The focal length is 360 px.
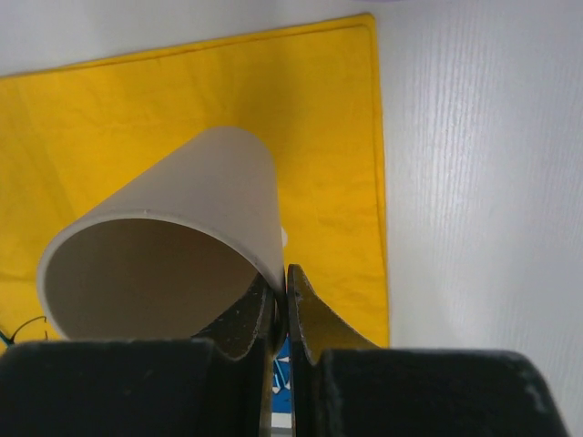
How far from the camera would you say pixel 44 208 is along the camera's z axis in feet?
1.044

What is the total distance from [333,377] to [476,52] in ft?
0.787

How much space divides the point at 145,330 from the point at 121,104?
179mm

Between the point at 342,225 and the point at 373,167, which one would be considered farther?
the point at 342,225

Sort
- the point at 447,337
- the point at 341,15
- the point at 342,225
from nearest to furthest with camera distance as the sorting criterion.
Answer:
the point at 341,15 < the point at 342,225 < the point at 447,337

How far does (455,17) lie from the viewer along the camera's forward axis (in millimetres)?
206

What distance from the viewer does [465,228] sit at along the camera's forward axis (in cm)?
27.1

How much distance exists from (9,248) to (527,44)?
0.462m

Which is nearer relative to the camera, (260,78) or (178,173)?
(178,173)

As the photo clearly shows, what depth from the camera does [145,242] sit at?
0.608ft

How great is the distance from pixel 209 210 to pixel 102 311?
2.73 inches

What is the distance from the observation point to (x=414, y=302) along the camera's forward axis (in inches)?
12.29

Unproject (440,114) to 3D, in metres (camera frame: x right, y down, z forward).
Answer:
(0.098, -0.071, 0.234)

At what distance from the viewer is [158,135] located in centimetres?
26.8

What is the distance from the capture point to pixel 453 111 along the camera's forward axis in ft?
0.760

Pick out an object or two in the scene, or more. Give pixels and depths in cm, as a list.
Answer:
- cup (168, 264): 19.2 cm

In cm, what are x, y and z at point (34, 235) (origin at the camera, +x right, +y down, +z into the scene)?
(-24.6, 1.3, 33.7)

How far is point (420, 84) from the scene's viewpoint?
8.91 inches
